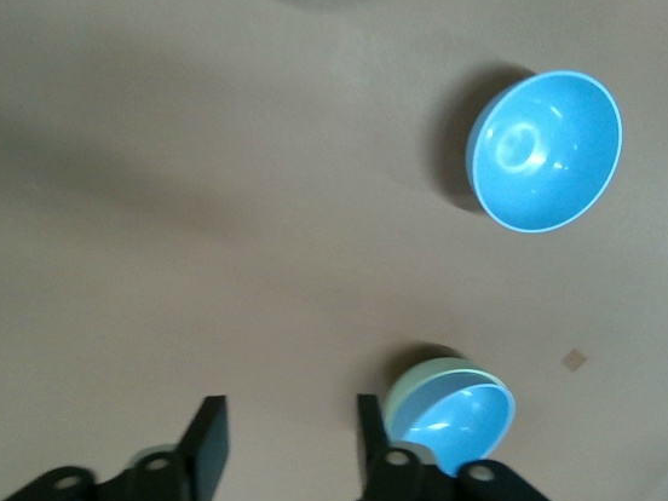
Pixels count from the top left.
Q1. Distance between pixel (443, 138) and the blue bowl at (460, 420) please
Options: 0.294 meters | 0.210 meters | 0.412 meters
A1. 0.294 meters

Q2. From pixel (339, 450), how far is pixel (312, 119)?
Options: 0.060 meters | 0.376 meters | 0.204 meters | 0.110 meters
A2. 0.376 meters

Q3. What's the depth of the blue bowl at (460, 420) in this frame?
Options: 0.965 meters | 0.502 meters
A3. 0.502 meters

